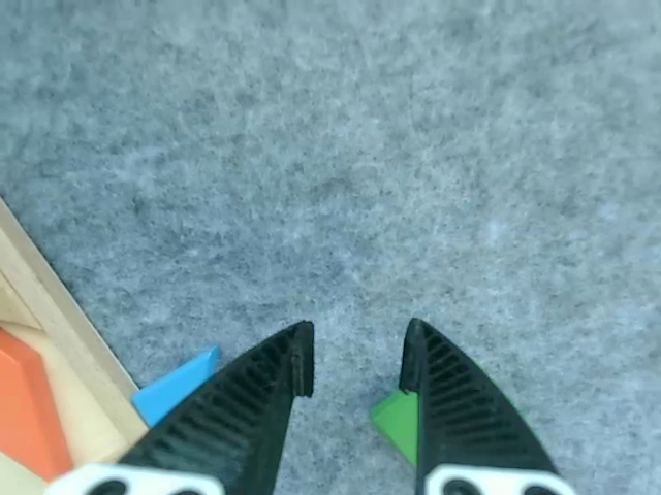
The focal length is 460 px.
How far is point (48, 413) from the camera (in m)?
0.159
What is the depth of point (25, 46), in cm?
14.7
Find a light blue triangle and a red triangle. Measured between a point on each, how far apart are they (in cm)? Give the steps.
Light blue triangle: at (159, 397), depth ≈ 15.5 cm
Red triangle: at (33, 440), depth ≈ 15.7 cm
Offset across the image ≈ 4.6 cm
Depth offset = 15.7 − 15.5 = 0.2 cm
Straight-line distance = √(offset across the image² + depth offset²) = √(4.6² + 0.2²) = 4.6 cm
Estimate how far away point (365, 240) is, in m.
0.145
